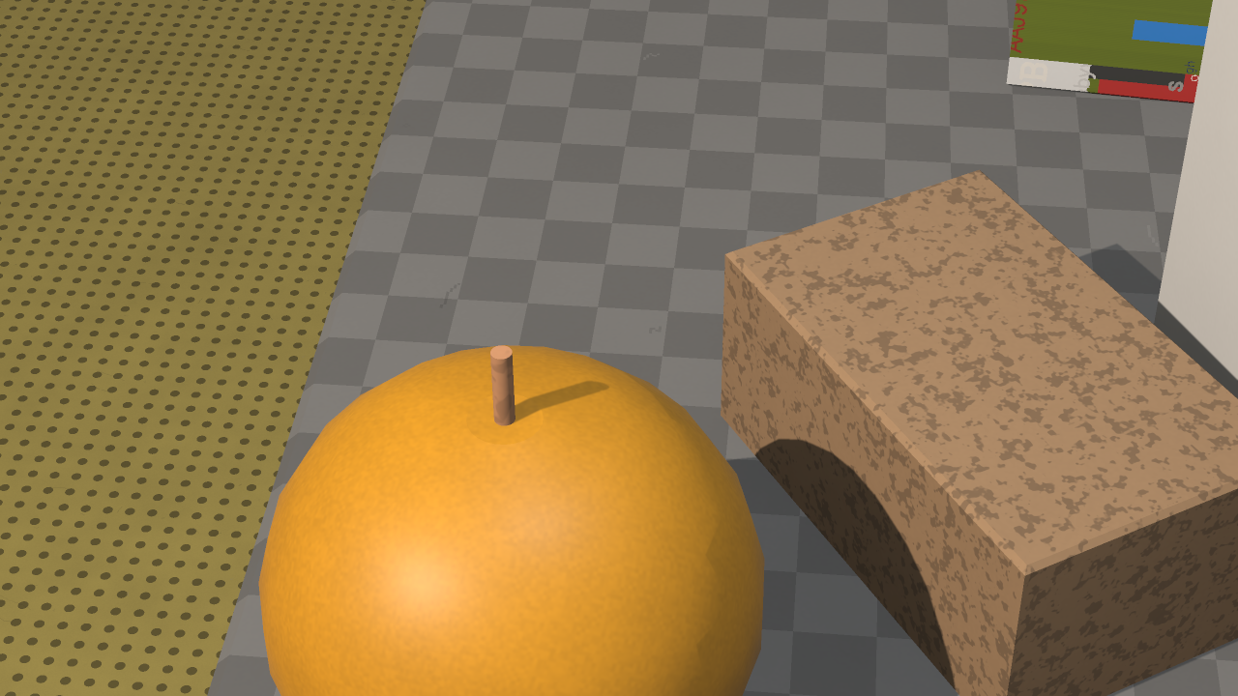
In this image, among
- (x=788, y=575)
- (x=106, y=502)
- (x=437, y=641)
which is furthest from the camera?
(x=106, y=502)

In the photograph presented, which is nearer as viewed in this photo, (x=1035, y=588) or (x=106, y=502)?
(x=1035, y=588)

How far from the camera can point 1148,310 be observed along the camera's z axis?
0.376m

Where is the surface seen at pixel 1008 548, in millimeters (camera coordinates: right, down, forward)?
(49, 25, 287)

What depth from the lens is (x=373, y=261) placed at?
0.388 m

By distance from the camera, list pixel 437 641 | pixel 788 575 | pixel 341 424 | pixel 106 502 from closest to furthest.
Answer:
pixel 437 641 < pixel 341 424 < pixel 788 575 < pixel 106 502

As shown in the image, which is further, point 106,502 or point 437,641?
point 106,502

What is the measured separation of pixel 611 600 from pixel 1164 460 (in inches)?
3.30

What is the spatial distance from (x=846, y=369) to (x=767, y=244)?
30 mm

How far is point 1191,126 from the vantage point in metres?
0.331

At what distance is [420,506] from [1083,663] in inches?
3.81

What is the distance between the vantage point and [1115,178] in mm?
405

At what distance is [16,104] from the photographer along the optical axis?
5.386 ft

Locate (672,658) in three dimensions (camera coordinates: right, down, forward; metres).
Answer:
(0.006, 0.036, 0.263)

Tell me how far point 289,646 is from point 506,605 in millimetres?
30

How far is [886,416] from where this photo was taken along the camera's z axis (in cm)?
30.6

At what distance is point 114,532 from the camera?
130.3 cm

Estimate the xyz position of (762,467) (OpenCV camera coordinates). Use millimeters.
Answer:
(22, 18, 347)

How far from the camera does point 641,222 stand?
0.395m

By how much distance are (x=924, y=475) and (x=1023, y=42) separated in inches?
5.70

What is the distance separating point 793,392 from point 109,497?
1.049 m

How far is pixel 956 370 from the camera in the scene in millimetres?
313
